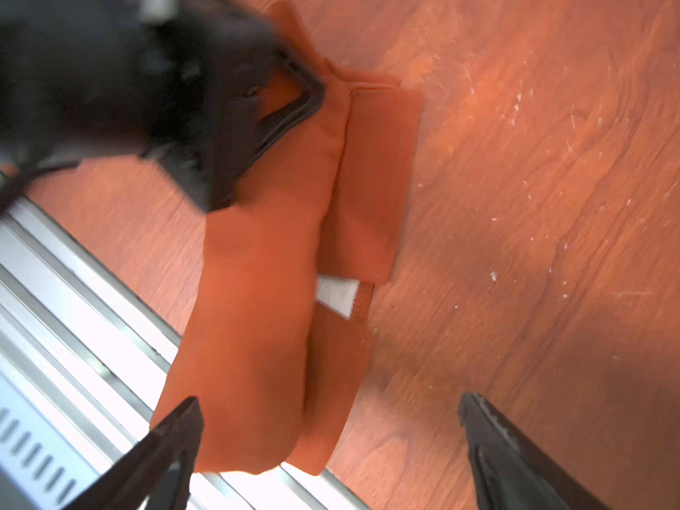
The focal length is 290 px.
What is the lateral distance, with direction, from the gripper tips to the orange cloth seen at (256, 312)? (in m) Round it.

left by 0.05 m

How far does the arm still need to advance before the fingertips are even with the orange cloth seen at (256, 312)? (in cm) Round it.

7 cm

